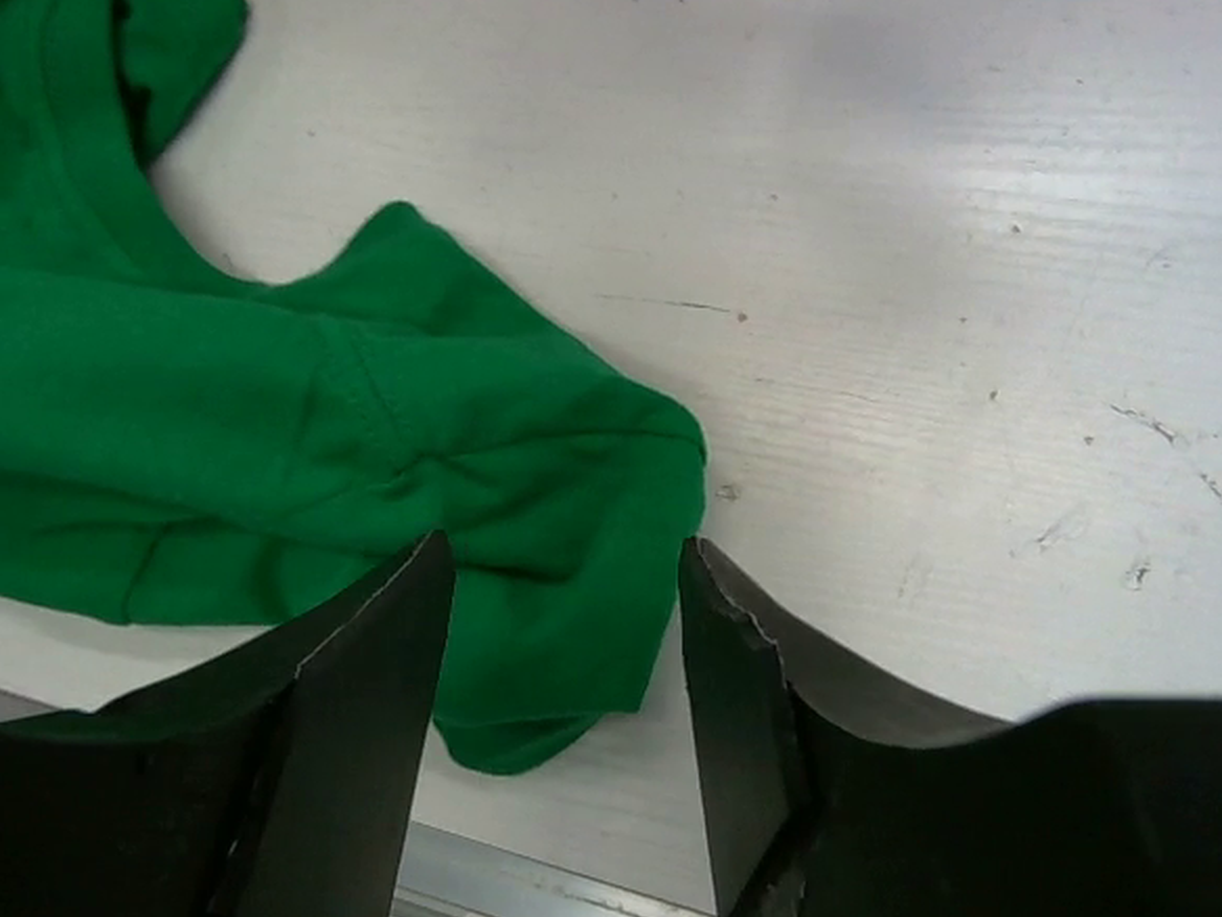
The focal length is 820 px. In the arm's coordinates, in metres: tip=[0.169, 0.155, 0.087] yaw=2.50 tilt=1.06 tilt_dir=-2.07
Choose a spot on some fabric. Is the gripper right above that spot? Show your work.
Fabric: pixel (172, 442)
Where the gripper would land: (613, 565)
Offset right in the picture ~ -0.096 m
Offset up in the picture ~ 0.027 m
Picture right, in the arm's axes = (cos(yaw), sin(yaw)) = (cos(2.50), sin(2.50)) = (-0.801, 0.598)
Picture up, in the arm's axes = (-sin(yaw), cos(yaw)) = (-0.598, -0.801)
Move = offset right * picture right + offset up * picture up = -0.096 * (-0.801, 0.598) + 0.027 * (-0.598, -0.801) = (0.061, -0.079) m
New position = tip + move = (0.169, 0.155) + (0.061, -0.079) = (0.230, 0.076) m
Distance to move = sqrt(0.061**2 + (-0.079)**2) = 0.100 m
Lined up (within 0.02 m)? 0.100 >= 0.02, so no
